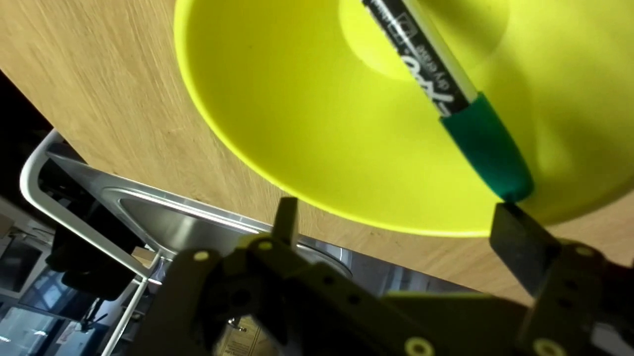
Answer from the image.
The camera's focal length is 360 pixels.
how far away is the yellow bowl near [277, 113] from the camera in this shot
0.183 metres

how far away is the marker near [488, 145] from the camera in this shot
0.142 metres

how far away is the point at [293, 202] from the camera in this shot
0.149 metres

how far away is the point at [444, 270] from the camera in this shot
0.434 metres

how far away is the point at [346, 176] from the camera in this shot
0.199 metres

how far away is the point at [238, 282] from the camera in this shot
0.113 metres

